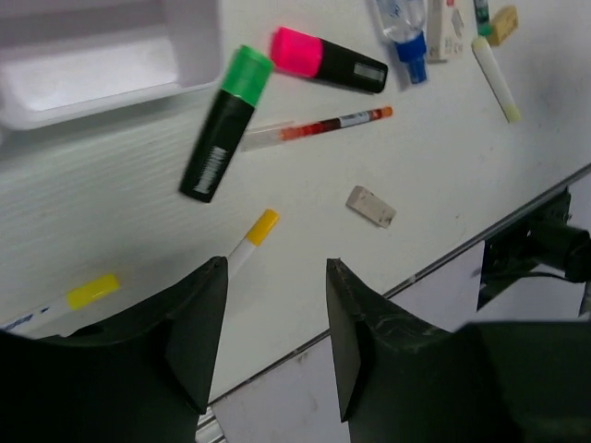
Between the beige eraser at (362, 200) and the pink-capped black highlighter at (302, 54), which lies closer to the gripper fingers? pink-capped black highlighter
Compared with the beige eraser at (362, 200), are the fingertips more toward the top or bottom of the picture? Bottom.
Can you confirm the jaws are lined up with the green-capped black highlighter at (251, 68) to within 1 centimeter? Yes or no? No.
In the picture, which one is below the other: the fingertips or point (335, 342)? Point (335, 342).
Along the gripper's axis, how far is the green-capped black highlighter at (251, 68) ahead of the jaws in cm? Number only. 14.1
